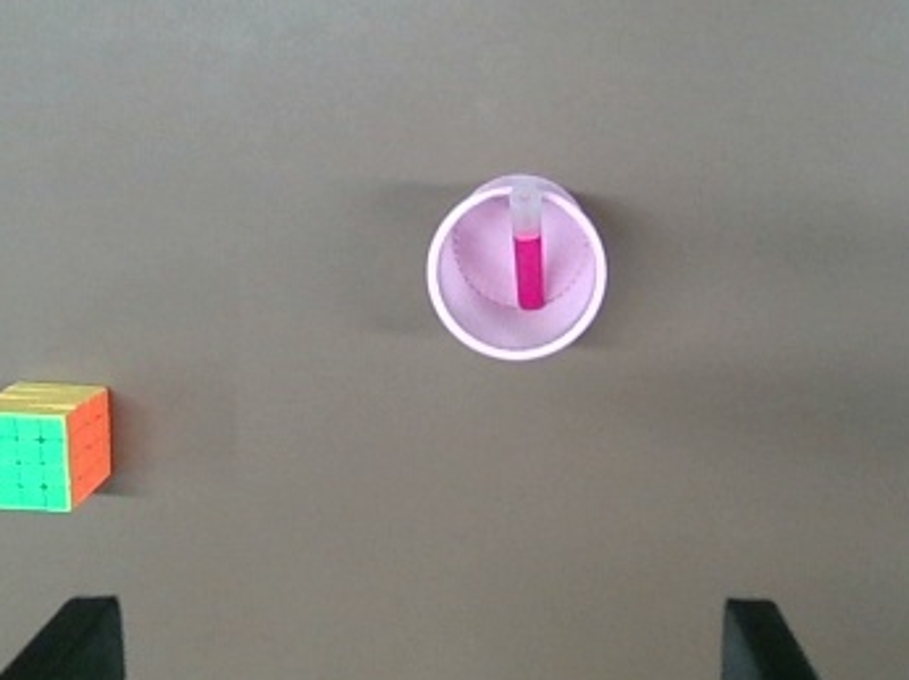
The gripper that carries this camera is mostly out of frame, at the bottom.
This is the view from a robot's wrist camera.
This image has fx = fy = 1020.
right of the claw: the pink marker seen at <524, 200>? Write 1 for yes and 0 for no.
1
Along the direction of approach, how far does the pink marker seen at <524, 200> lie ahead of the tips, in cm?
33.7 cm
